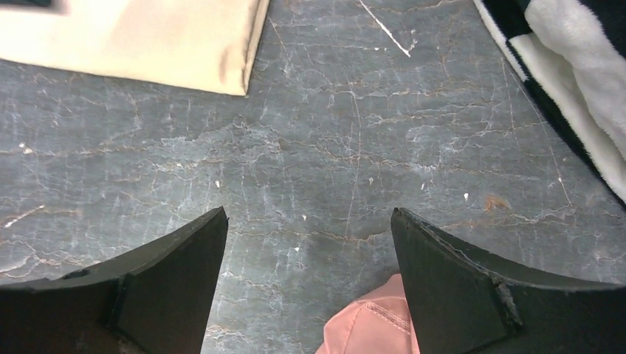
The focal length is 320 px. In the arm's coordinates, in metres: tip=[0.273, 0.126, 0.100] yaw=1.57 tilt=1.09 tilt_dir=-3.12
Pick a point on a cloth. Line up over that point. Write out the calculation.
Cloth: at (181, 43)
Spot straight below the gripper: (313, 225)
Gap right in the picture ~ -0.112 m
Gap up in the picture ~ 0.151 m
Picture right, in the arm's axes = (cos(yaw), sin(yaw)) = (cos(1.57), sin(1.57)) = (0.001, 1.000)
Picture up, in the arm's axes = (-sin(yaw), cos(yaw)) = (-1.000, 0.001)
Move = gap right * picture right + gap up * picture up = -0.112 * (0.001, 1.000) + 0.151 * (-1.000, 0.001) = (-0.151, -0.112) m
New position = tip + move = (0.273, 0.126) + (-0.151, -0.112) = (0.122, 0.014) m
Distance to move = sqrt((-0.151)**2 + (-0.112)**2) = 0.188 m
Lined up before moving (within 0.02 m)? 0.188 >= 0.02, so no
